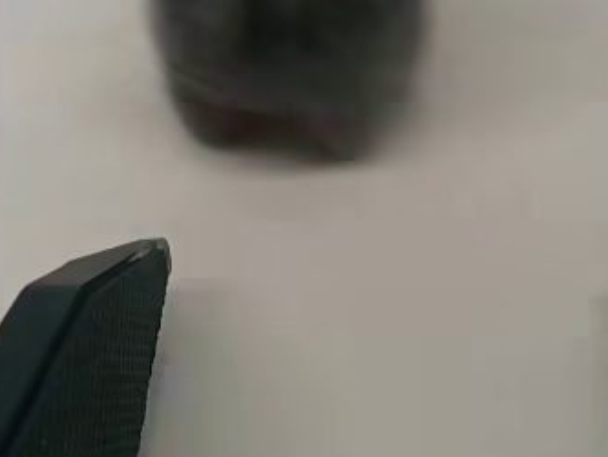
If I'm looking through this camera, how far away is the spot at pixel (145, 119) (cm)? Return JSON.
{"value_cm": 13.2}
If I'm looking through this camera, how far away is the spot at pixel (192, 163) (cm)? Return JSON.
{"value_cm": 12.7}
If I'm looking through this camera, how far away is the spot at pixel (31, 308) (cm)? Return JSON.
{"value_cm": 7.4}
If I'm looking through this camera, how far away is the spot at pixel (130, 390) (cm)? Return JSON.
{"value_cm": 8.6}
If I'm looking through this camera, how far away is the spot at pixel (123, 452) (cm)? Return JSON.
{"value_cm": 8.2}
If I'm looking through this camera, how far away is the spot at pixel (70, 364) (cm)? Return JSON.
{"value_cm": 7.1}
